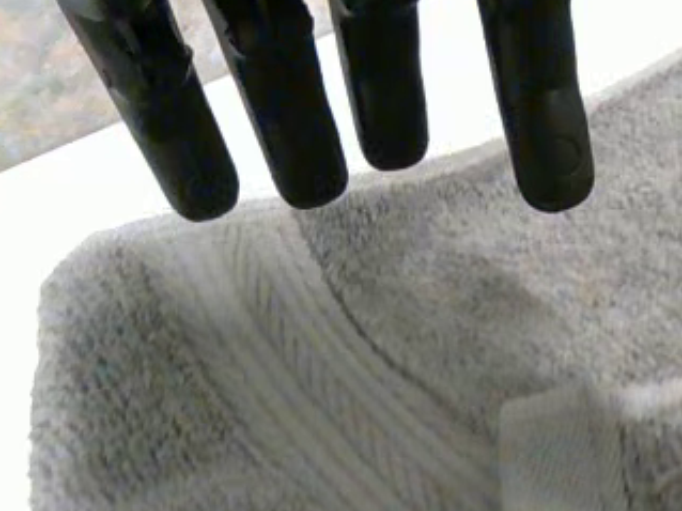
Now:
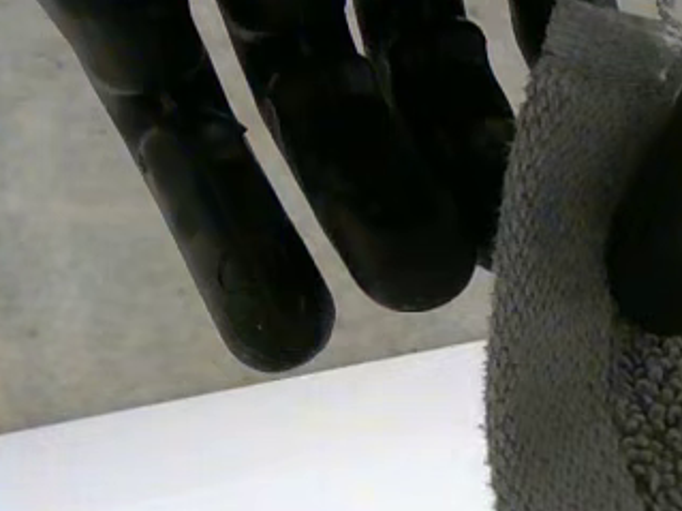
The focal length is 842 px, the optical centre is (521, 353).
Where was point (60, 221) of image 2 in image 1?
out of view
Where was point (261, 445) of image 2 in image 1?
out of view
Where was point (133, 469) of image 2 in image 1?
out of view
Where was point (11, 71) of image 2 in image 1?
out of view
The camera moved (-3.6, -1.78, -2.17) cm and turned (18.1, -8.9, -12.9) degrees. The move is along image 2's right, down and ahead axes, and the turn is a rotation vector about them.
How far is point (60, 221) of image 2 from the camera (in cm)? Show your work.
In image 1: out of view, so can't triangulate
Depth by eye ≈ 48.2 cm
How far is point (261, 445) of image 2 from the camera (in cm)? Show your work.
In image 1: out of view, so can't triangulate
Depth by eye ≈ 42.1 cm
